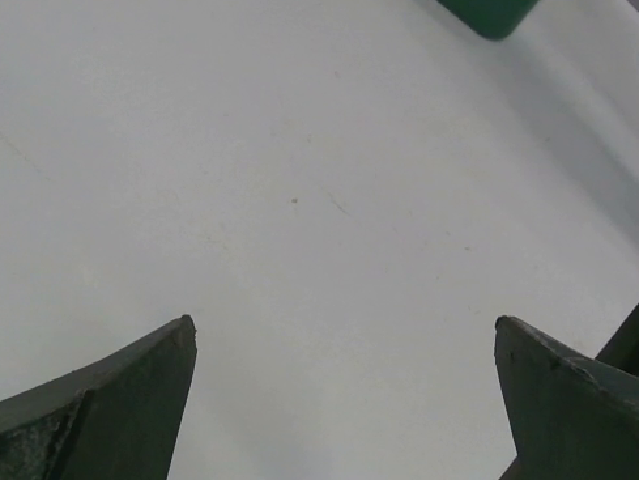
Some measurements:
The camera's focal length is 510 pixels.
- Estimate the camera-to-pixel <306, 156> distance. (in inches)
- 16.1 in
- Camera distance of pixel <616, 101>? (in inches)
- 21.0 in
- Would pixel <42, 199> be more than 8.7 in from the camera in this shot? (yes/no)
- Yes
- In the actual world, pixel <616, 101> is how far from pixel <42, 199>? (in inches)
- 21.5 in
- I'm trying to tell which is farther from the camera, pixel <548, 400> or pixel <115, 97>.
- Pixel <115, 97>
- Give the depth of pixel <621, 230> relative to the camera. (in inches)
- 18.2 in
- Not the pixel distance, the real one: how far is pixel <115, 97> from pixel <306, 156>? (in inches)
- 5.8 in
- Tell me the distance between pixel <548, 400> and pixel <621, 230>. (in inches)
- 16.9 in
